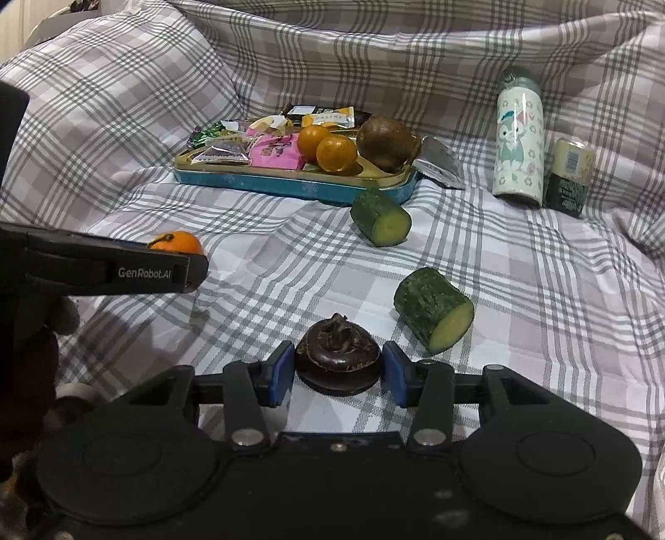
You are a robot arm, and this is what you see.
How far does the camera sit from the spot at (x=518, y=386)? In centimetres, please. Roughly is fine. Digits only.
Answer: 7
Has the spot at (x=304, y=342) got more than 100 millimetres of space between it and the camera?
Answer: Yes
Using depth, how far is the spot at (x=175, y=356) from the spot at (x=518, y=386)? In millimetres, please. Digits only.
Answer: 175
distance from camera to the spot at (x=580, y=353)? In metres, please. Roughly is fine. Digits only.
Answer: 0.16
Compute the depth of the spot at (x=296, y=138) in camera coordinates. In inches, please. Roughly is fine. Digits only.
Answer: 13
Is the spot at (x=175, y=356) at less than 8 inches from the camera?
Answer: Yes
